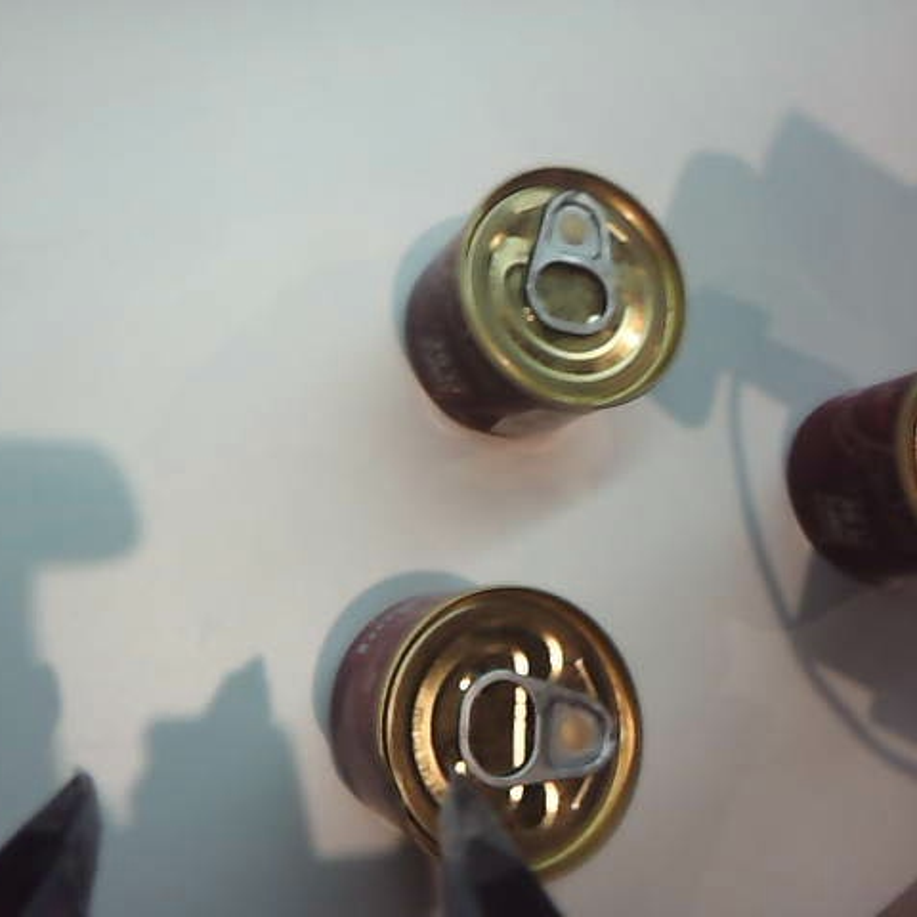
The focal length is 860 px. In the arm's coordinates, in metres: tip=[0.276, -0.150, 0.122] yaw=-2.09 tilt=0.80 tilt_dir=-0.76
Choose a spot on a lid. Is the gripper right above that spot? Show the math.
Lid: at (574, 304)
Spot straight below the gripper: (202, 751)
Offset right in the picture ≈ 0.070 m
Offset up in the picture ≈ 0.094 m
Picture right, in the arm's axes = (cos(yaw), sin(yaw)) = (cos(-2.09), sin(-2.09)) = (-0.496, -0.868)
Picture up, in the arm's axes = (-sin(yaw), cos(yaw)) = (0.868, -0.496)
Move = offset right · picture right + offset up · picture up = 0.070 · (-0.496, -0.868) + 0.094 · (0.868, -0.496) = (0.047, -0.107) m
New position = tip + move = (0.276, -0.150) + (0.047, -0.107) = (0.323, -0.257) m
Distance to move = √(0.047² + (-0.107)²) = 0.117 m
Lined up (within 0.02 m)? 0.117 ≥ 0.02, so no
